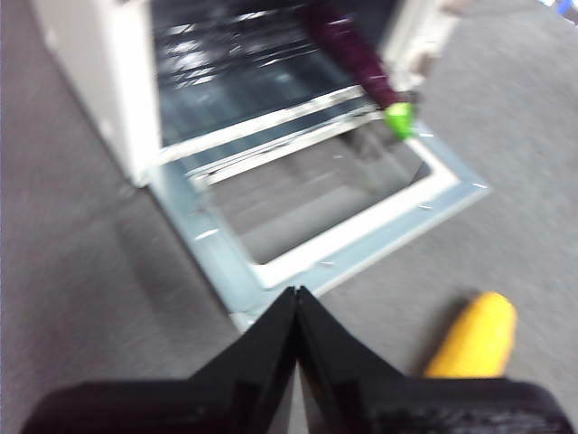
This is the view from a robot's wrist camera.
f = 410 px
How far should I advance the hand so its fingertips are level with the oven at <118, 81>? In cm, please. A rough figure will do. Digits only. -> 17
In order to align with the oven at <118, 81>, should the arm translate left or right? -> left
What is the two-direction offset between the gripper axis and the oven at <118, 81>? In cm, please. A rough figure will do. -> left 11, up 6
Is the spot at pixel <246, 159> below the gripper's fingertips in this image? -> no
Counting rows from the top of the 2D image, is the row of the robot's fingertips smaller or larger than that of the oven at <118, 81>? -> larger
